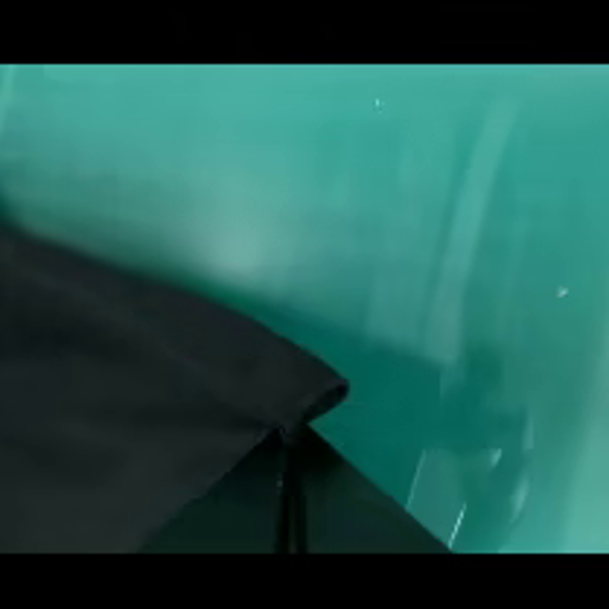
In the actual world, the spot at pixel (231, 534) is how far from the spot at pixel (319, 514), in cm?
Approximately 1.9 centimeters
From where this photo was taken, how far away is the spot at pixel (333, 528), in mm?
Approximately 112 millimeters
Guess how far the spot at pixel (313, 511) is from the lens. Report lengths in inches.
Approximately 4.7 inches
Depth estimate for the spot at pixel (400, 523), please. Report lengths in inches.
Approximately 4.5 inches
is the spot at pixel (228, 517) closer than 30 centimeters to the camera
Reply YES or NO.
YES
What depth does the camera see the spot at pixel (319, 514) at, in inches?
Approximately 4.7 inches
